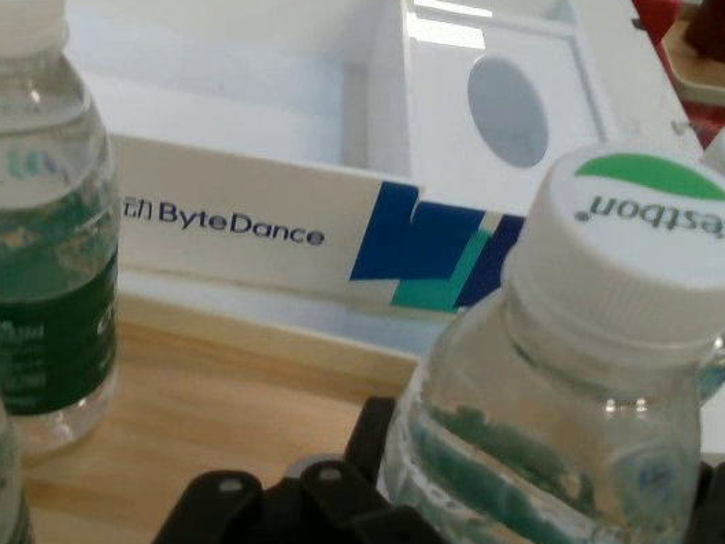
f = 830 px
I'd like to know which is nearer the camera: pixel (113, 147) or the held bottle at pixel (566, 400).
the held bottle at pixel (566, 400)
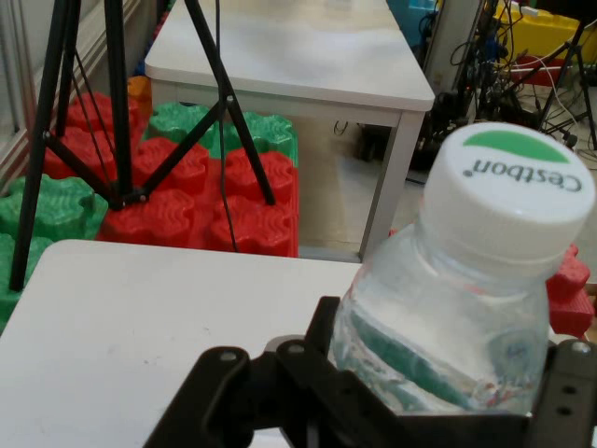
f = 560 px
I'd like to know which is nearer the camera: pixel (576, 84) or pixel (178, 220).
pixel (178, 220)
